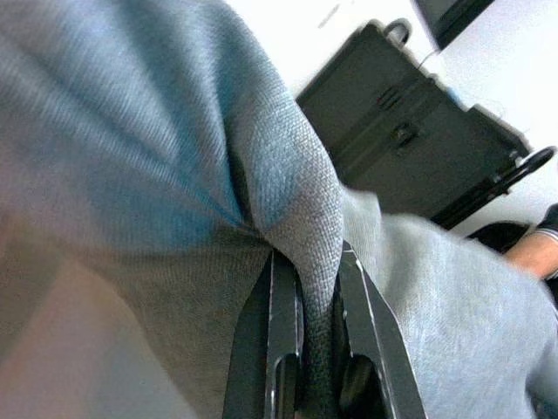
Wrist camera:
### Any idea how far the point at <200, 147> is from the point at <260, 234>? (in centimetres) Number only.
2.7

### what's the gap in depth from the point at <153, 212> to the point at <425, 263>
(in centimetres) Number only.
2.9

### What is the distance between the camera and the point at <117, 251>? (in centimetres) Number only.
10.3

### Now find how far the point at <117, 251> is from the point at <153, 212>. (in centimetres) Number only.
1.8

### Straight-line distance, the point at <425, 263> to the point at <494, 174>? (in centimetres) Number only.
86.4

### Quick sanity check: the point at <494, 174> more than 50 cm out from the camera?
yes

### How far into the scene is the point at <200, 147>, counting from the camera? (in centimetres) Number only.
9.0

